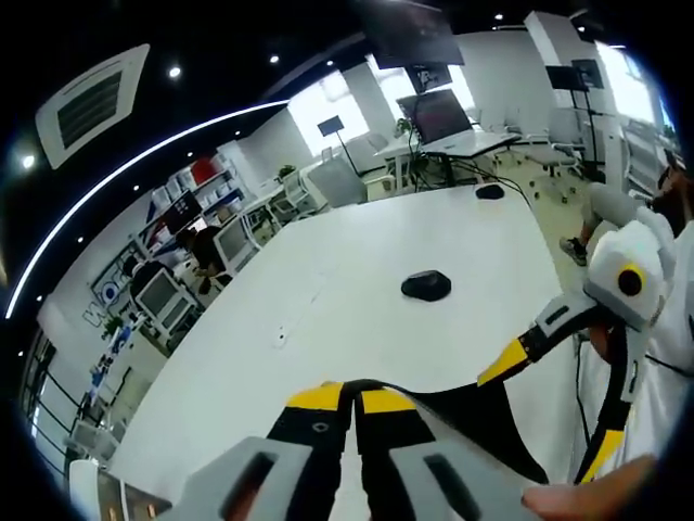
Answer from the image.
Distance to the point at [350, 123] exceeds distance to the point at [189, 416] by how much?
roughly 3.92 m
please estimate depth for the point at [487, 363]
roughly 0.27 m
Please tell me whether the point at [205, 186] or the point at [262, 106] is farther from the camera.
the point at [205, 186]
